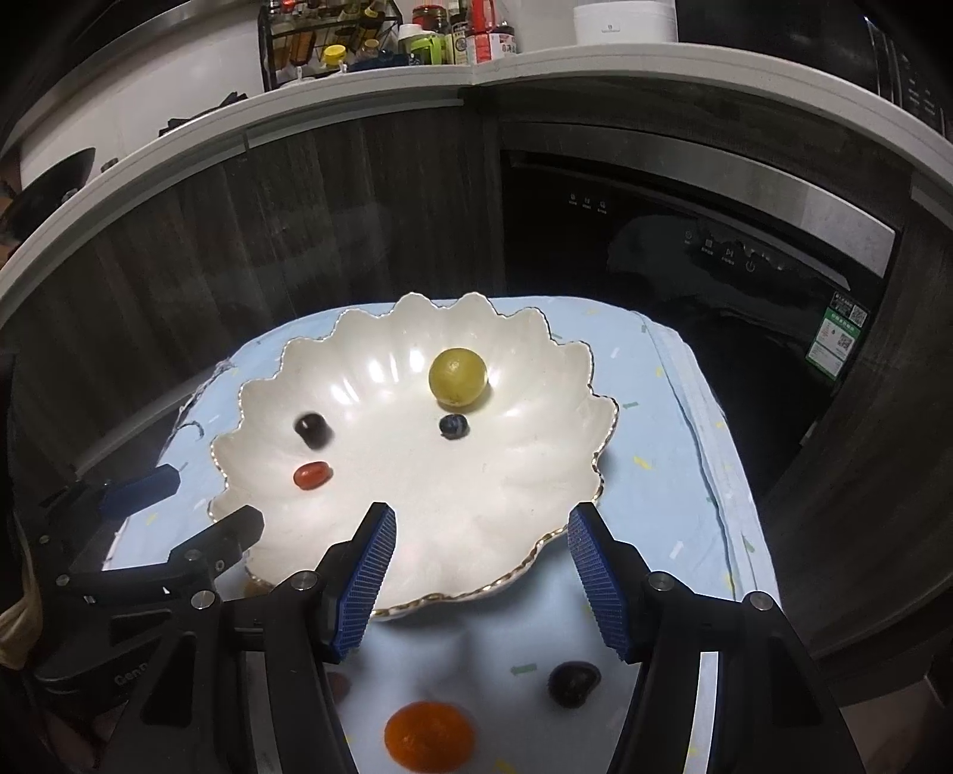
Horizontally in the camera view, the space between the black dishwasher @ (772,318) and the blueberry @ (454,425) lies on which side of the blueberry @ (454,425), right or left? right
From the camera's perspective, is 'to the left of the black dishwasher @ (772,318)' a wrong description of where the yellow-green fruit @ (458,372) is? no
